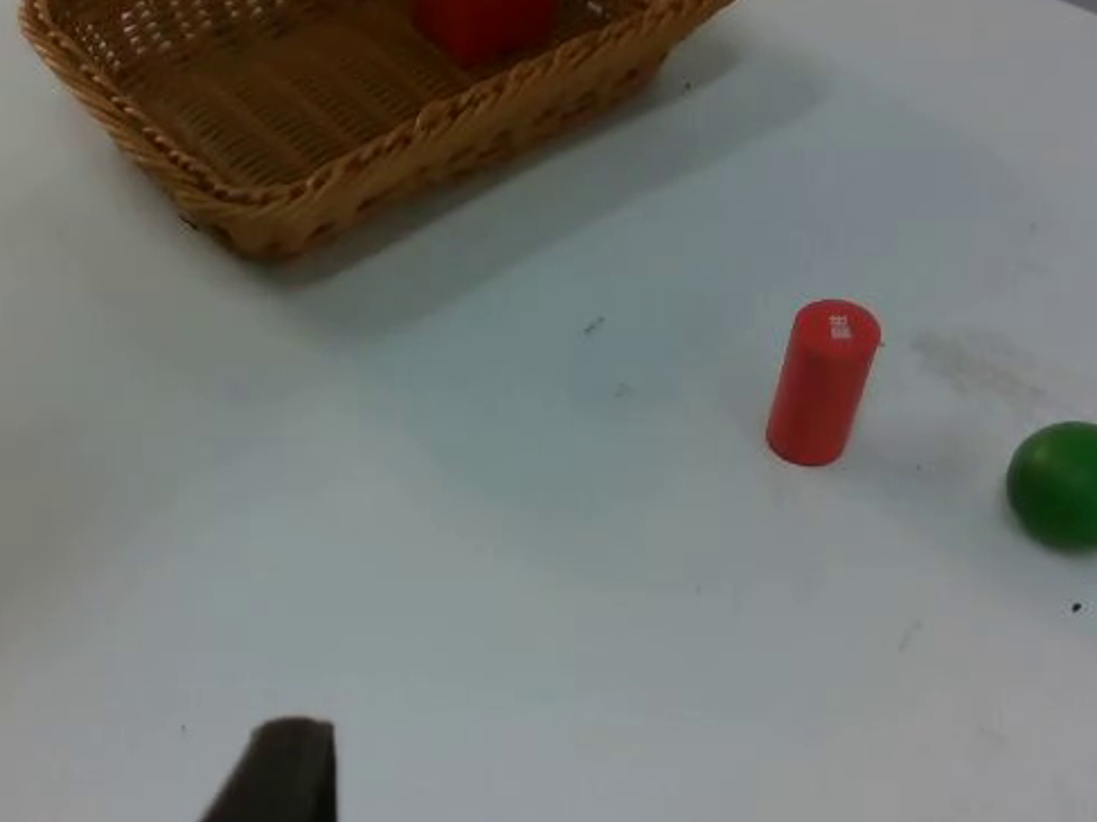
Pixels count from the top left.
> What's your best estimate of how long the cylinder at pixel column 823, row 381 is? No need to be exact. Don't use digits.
seven centimetres
